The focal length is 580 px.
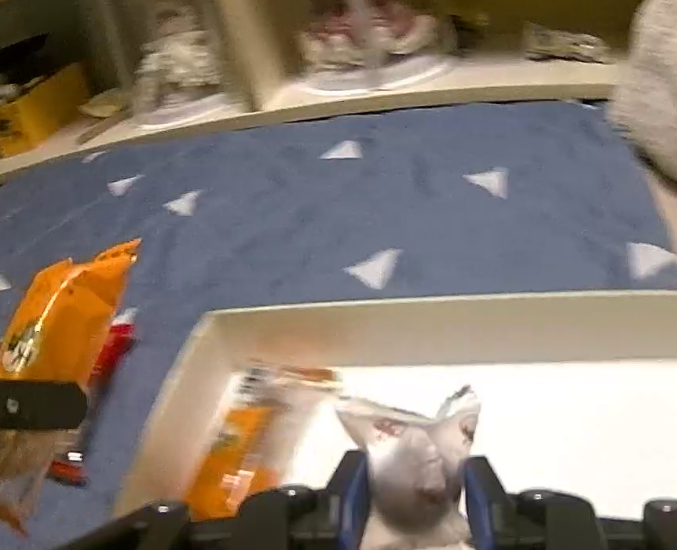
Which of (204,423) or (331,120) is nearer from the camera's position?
(204,423)

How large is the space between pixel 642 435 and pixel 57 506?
1.235 feet

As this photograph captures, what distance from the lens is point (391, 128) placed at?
589 mm

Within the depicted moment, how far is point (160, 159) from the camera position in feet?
2.16

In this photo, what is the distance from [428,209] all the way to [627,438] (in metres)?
0.26

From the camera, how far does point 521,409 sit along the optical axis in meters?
0.32

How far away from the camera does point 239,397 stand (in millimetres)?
344

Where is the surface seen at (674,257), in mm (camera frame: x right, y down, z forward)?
(242, -17, 374)

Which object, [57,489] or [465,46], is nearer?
[57,489]

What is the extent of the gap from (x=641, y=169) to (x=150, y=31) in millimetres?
613

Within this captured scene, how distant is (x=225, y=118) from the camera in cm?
69.2

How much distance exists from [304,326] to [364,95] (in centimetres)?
37.1

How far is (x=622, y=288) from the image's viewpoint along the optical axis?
1.205 ft

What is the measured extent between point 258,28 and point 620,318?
0.55m

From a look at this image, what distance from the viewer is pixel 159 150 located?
0.68m

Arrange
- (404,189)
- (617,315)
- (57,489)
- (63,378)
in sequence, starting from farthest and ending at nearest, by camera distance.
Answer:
(404,189) > (57,489) > (617,315) > (63,378)

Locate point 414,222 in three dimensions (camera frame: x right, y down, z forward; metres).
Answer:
(0.061, -0.043, 0.470)

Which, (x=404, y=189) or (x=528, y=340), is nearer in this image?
(x=528, y=340)

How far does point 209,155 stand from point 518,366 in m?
0.43

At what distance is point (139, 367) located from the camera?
0.42 metres

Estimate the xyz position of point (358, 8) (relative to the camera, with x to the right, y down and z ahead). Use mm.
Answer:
(14, -298, 603)

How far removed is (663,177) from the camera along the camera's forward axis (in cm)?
47.1

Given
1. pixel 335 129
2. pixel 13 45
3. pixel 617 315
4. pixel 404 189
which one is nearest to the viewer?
pixel 617 315
